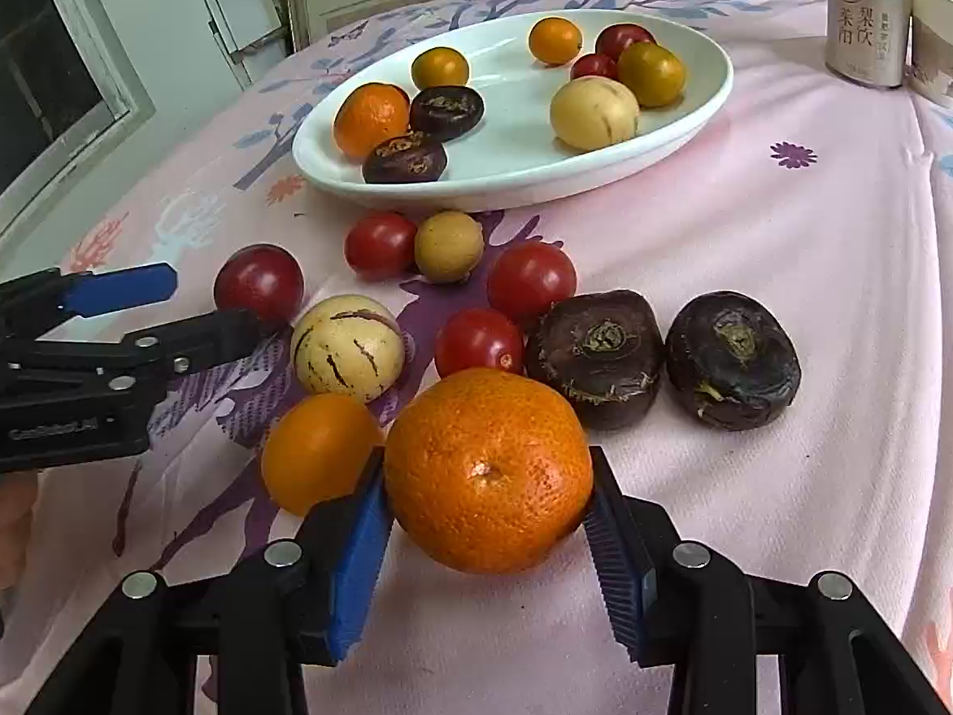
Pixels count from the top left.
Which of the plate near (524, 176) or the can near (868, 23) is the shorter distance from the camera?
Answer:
the plate
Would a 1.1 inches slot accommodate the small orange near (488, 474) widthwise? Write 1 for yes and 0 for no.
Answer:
0
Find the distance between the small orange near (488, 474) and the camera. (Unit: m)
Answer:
0.098 meters
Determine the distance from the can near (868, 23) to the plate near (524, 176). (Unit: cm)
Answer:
28.1 centimeters
